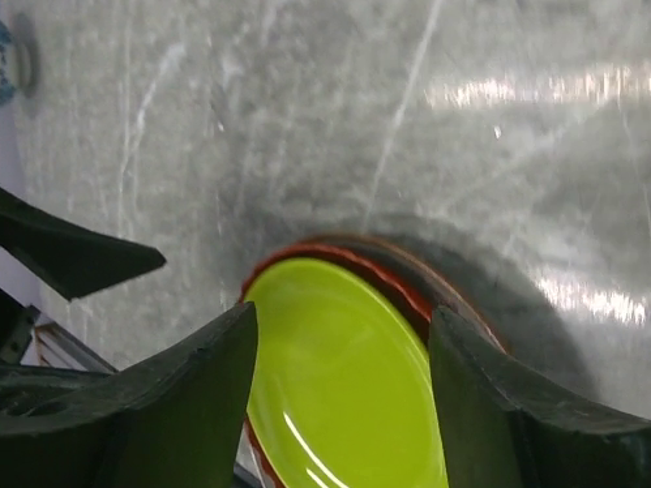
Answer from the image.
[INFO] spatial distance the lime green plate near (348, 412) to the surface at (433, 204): 115 millimetres.
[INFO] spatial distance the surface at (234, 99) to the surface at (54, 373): 188 millimetres.
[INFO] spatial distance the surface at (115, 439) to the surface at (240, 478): 368 millimetres.
